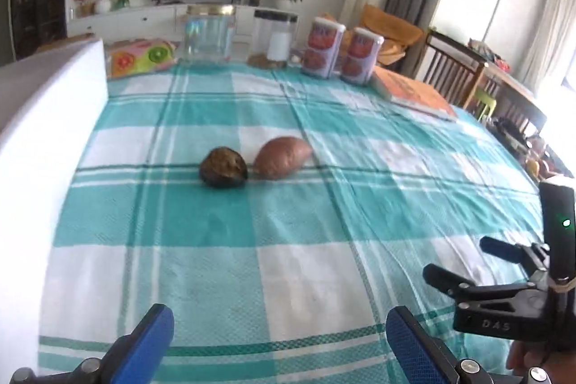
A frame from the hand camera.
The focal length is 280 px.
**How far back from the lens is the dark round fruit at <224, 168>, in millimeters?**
~231 millimeters

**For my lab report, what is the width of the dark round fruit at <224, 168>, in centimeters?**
~4.4 centimeters

